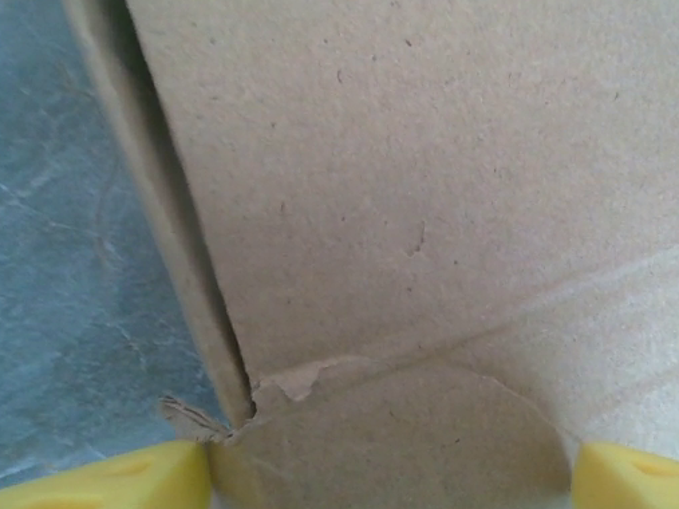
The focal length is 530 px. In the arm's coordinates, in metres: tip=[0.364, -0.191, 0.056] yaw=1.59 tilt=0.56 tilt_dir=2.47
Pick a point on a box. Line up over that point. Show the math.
Box: pixel (484, 202)
Spot straight below the gripper: (389, 465)
Gap right in the picture ≈ 0.017 m
Gap up in the picture ≈ 0.047 m
Picture right, in the arm's axes = (cos(yaw), sin(yaw)) = (cos(1.59), sin(1.59)) = (-0.019, 1.000)
Picture up, in the arm's axes = (-sin(yaw), cos(yaw)) = (-1.000, -0.019)
Move = gap right · picture right + gap up · picture up = 0.017 · (-0.019, 1.000) + 0.047 · (-1.000, -0.019) = (-0.047, 0.016) m
New position = tip + move = (0.364, -0.191) + (-0.047, 0.016) = (0.317, -0.175) m
Length of the move = √((-0.047)² + 0.016²) = 0.050 m
Lined up already (within 0.02 m)? 0.050 ≥ 0.02, so no
